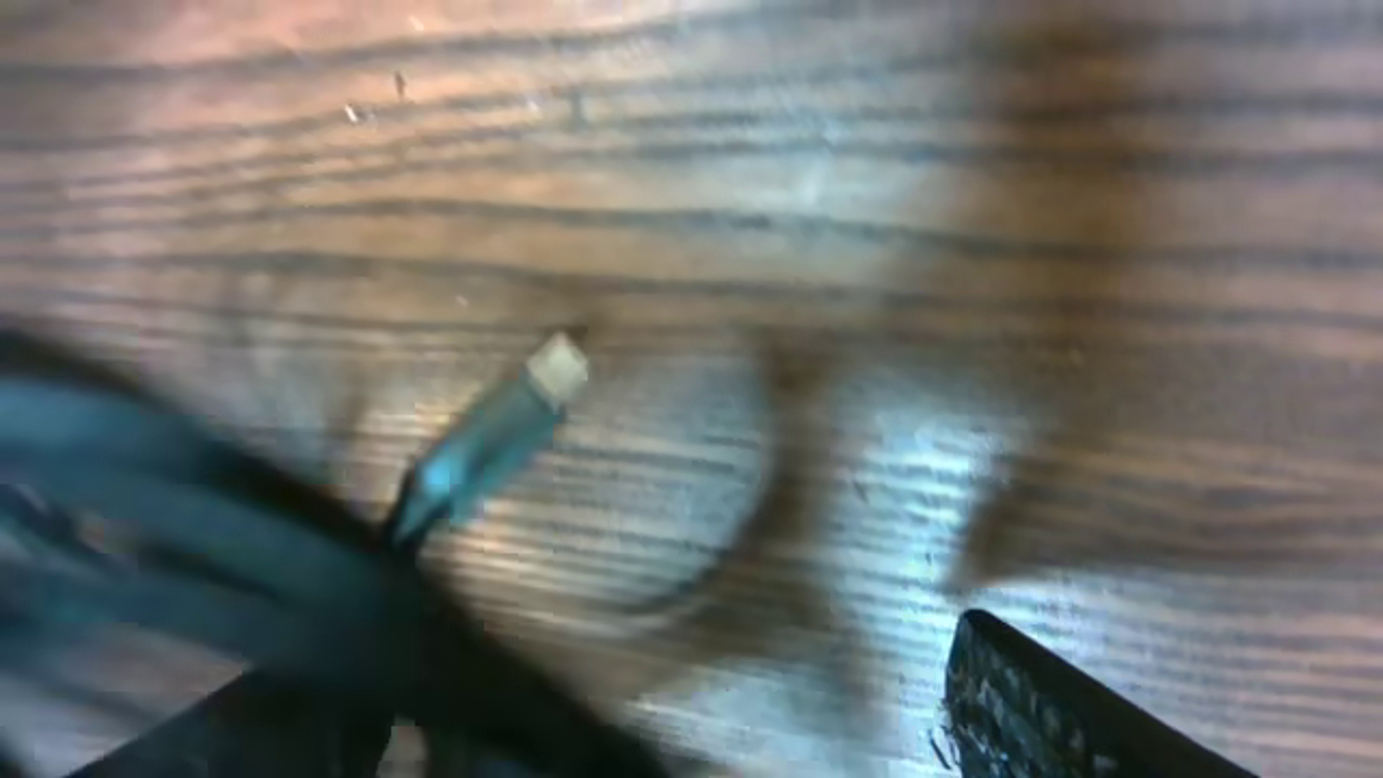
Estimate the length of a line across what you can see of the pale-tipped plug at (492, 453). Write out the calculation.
Actual size ≈ 1.4 cm
Edges: (459, 416), (510, 474)
Size in pixels = √((510 − 459)² + (474 − 416)²) = 77 px
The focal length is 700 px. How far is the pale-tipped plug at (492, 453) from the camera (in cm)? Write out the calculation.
Depth = focal length × actual size ÷ size in pixels = 700 × 1.4 ÷ 77 = 12.7 cm
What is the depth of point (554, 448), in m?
0.120
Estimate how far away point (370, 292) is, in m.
0.118
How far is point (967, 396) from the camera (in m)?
0.093
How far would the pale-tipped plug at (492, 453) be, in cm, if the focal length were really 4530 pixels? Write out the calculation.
Depth = focal length × actual size ÷ size in pixels = 4530 × 1.4 ÷ 77 = 82.4 cm
